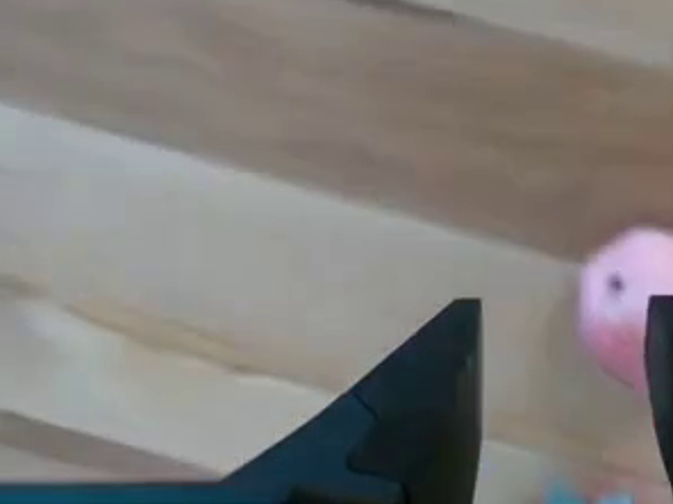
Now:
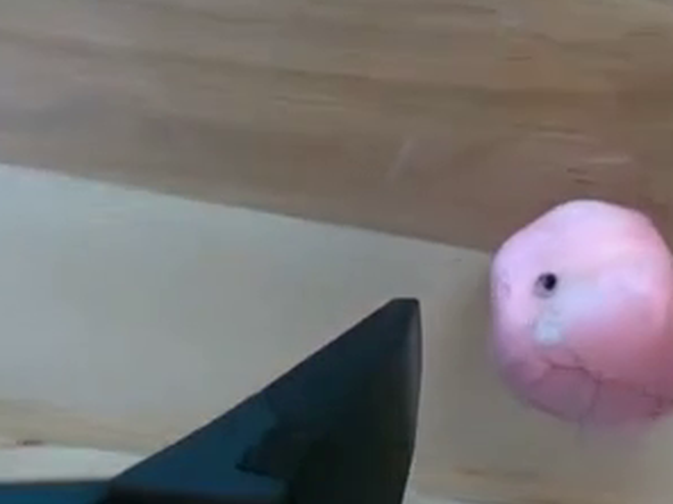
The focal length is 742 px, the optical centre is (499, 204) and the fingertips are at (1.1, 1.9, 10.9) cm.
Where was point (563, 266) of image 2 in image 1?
[628, 275]
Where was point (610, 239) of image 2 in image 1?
[665, 257]
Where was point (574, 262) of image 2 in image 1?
[636, 272]
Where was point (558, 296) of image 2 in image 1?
[624, 297]
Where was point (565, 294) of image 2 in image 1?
[628, 296]
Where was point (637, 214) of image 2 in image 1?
out of view
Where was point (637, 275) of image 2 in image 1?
out of view
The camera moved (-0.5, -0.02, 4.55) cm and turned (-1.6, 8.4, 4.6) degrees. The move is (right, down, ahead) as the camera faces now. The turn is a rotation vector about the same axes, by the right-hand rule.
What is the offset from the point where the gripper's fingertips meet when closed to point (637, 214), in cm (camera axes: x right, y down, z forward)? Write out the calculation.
Match in image 1: out of view, so can't triangulate
Estimated depth ≈ 11.6 cm
Right of the camera = (x − centre x) × depth / focal length = (637 − 499) × 11.6 / 742 = 2.2 cm
Down from the camera = (y − centre y) × depth / focal length = (214 − 204) × 11.6 / 742 = 0.2 cm
Offset = (right, down, depth) − fingertips = (2.2, 0.2, 11.6) − (1.1, 1.9, 10.9) = (1.1, -1.7, 0.7) cm
Is that point where the fingertips would close? maybe
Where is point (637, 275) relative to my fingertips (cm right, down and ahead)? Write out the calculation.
Match in image 1: out of view, so can't triangulate
Estimated depth ≈ 10.0 cm
Right of the camera = (x − centre x) × depth / focal length = (637 − 499) × 10.0 / 742 = 1.9 cm
Down from the camera = (y − centre y) × depth / focal length = (275 − 204) × 10.0 / 742 = 1.0 cm
Offset = (right, down, depth) − fingertips = (1.9, 1.0, 10.0) − (1.1, 1.9, 10.9) = (0.8, -0.9, -0.9) cm
Is that point where the fingertips would close? maybe
